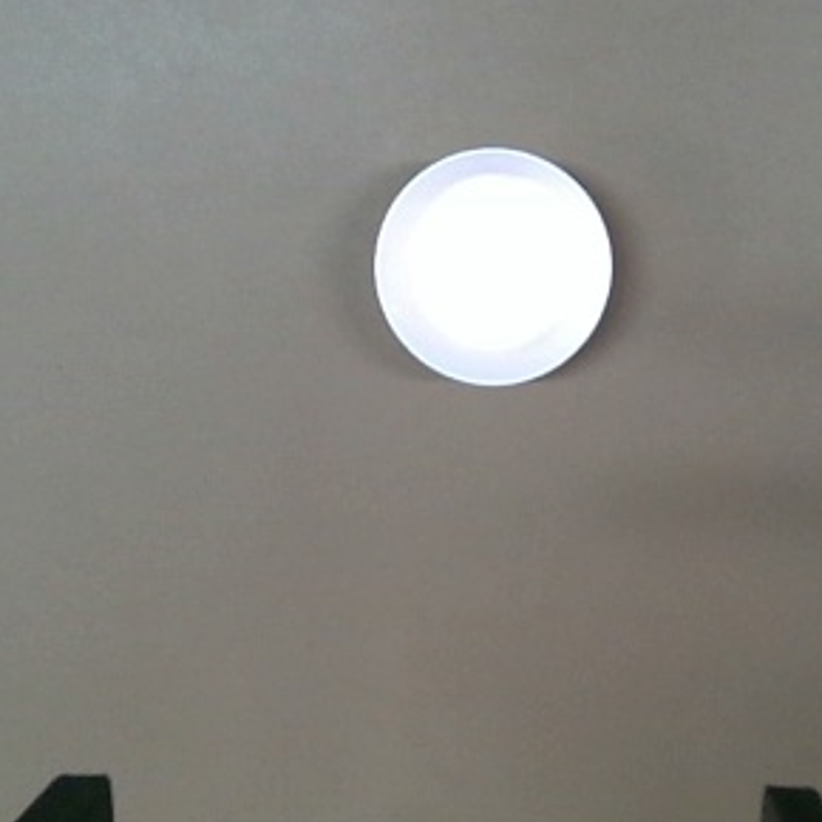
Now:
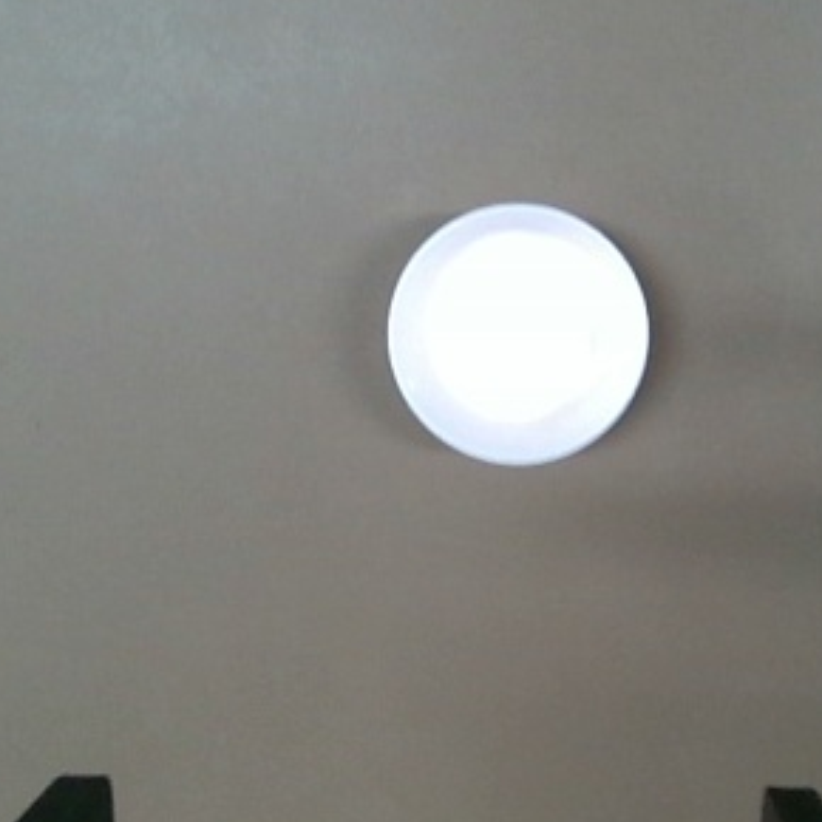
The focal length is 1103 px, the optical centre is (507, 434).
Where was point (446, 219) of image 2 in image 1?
[425, 165]
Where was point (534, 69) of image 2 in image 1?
[502, 25]
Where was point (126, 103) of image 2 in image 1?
[129, 67]
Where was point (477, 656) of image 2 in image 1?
[467, 571]
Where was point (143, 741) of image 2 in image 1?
[162, 659]
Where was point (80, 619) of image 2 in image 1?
[101, 547]
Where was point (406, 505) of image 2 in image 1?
[397, 433]
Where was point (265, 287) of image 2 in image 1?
[262, 234]
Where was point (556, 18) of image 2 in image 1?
out of view
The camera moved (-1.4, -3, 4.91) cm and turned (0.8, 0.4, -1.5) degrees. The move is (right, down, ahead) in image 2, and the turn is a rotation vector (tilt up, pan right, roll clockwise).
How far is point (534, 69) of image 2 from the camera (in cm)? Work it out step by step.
In image 1: (502, 25)
Lens distortion: small
Without the rotation = (502, 25) rotated by (-0.8, -0.4, 1.5) degrees = (505, 42)
Shift in x = 505 - 534 = -29 px
Pixels from centre = 505 - 507 = -2 px
Depth = (focal length * move right - pixels from centre * move ahead) / shift = (1103 * (-1.4) - (-2) * 4.91) / (-29) = (-1544.2 - (-9.82)) / (-29) = -1534.38 / (-29) = 52.9 cm
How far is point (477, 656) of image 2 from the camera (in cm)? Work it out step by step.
In image 1: (467, 571)
Lens distortion: small
Without the rotation = (467, 571) rotated by (-0.8, -0.4, 1.5) degrees = (455, 586)
Shift in y = 586 - 656 = -70 px
Pixels from centre = 586 - 434 = 152 px
Depth = (focal length * move down - pixels from centre * move ahead) / shift = (1103 * (-3) - 152 * 4.91) / (-70) = (-3309 - 746.32) / (-70) = -4055.32 / (-70) = 57.9 cm
